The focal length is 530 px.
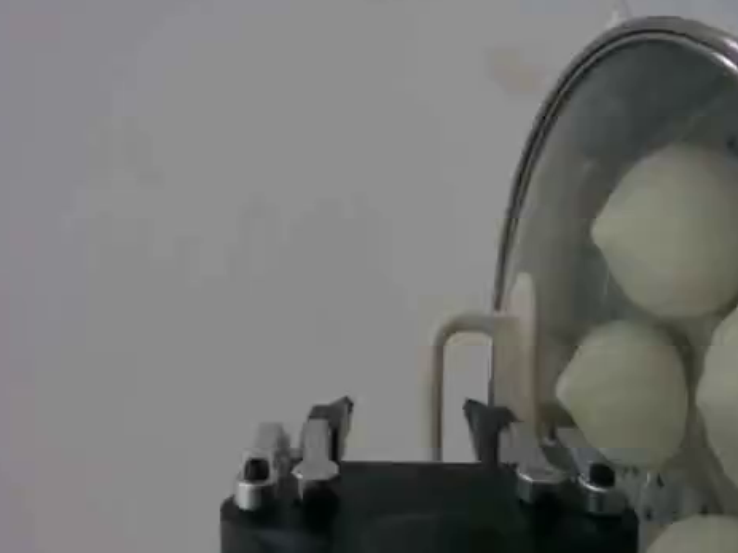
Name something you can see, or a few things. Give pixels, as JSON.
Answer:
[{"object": "cream bar handle", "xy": [478, 364]}]

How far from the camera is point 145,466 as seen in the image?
49.1 cm

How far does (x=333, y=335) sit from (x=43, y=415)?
0.28 metres

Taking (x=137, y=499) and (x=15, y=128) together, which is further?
(x=15, y=128)

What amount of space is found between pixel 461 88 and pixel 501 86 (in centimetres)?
4.5

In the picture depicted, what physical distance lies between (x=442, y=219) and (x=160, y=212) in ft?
0.94

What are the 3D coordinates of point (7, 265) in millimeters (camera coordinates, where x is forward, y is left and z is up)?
(523, 352, 11)

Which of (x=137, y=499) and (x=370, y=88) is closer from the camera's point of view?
(x=137, y=499)

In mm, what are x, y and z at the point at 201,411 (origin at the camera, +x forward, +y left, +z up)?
(501, 157, -128)

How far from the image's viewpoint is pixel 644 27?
17.3 centimetres

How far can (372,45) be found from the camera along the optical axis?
58.0 centimetres

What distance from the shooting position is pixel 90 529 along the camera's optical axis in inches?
18.88

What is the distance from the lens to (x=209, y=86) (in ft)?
1.85

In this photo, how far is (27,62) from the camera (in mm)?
561

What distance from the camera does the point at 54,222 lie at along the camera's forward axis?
532 mm

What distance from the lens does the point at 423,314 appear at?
525 mm

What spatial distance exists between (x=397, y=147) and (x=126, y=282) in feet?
1.00
